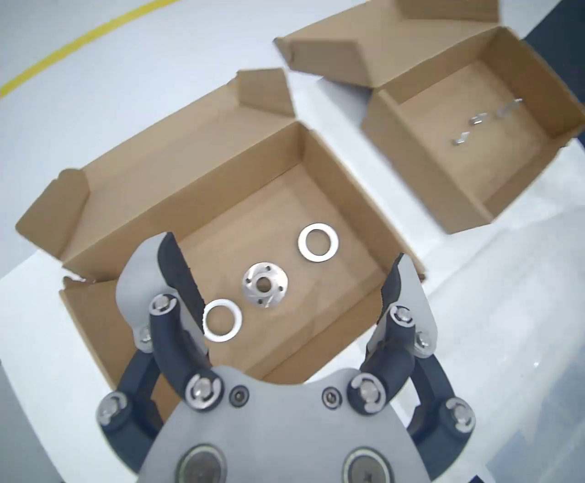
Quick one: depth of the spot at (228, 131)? In this image, the depth of the spot at (228, 131) is roughly 0.298 meters.
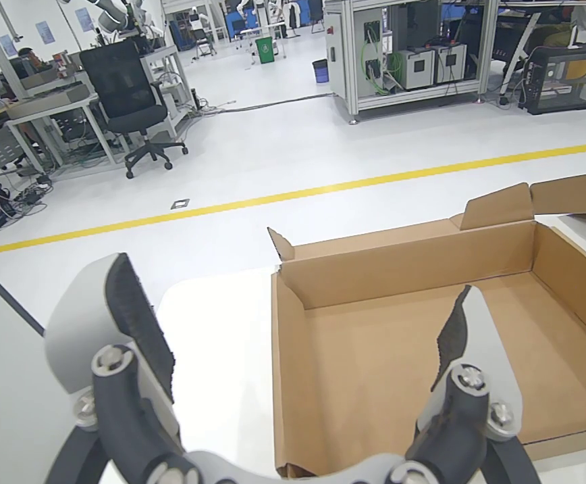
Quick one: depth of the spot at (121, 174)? In this image, the depth of the spot at (121, 174) is roughly 3.109 meters.
